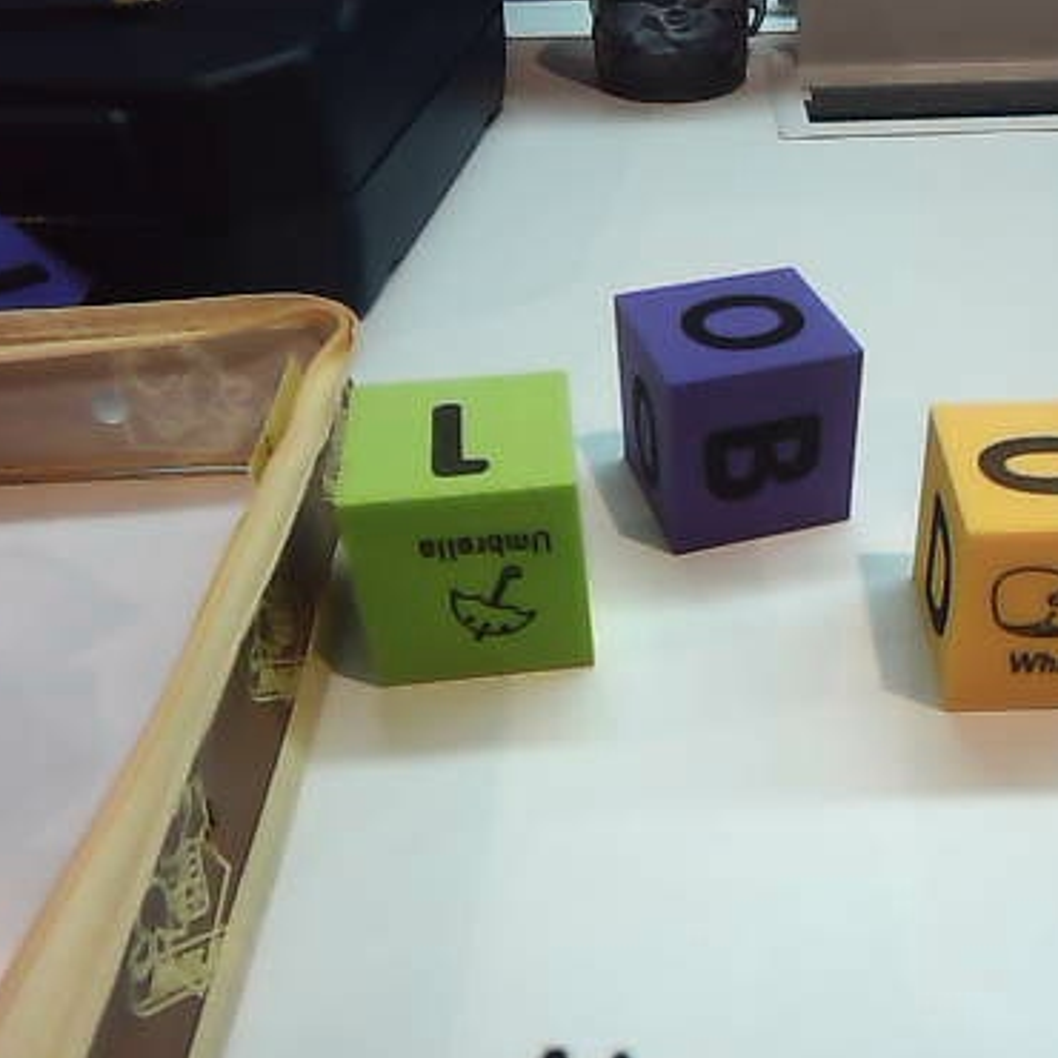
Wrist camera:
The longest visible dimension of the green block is 7 centimeters.
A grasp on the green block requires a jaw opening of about 5 centimeters.
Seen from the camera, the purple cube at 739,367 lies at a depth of 31 centimeters.
